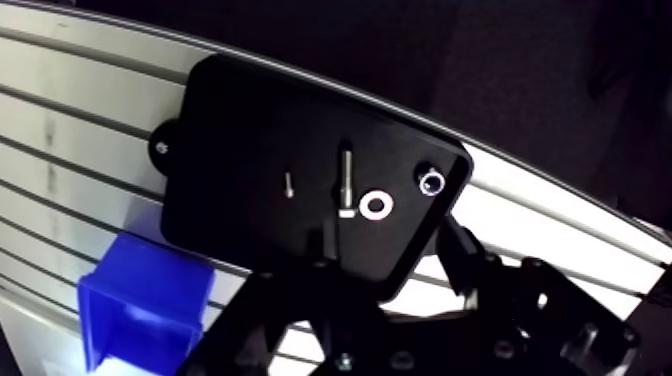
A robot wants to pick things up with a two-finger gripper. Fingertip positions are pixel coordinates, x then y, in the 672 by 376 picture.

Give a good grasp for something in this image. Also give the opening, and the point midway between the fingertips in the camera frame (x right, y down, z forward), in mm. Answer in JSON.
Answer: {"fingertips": [[420, 197], [438, 154]], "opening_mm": 36, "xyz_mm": [77, -11, 267]}

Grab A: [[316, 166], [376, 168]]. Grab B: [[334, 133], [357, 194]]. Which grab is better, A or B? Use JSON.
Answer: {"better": "A", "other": "finger_hits_object"}

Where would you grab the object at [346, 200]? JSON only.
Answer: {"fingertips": [[313, 201], [380, 191]]}

